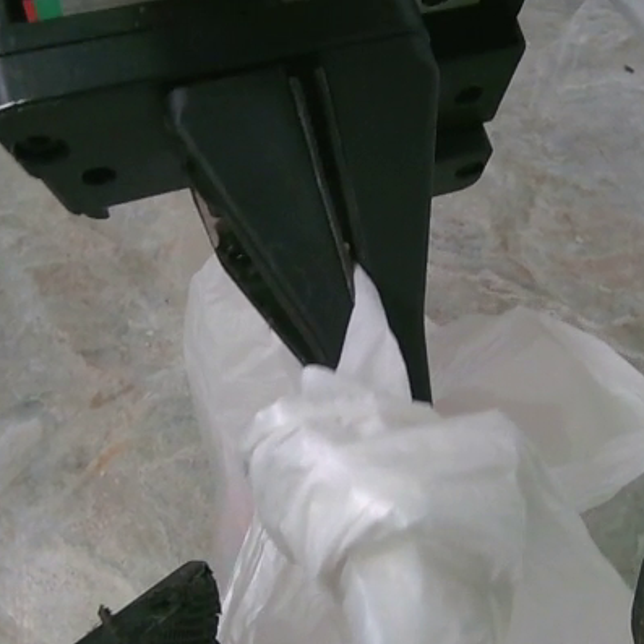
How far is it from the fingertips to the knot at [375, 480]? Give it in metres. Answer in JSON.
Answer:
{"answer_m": 0.018}
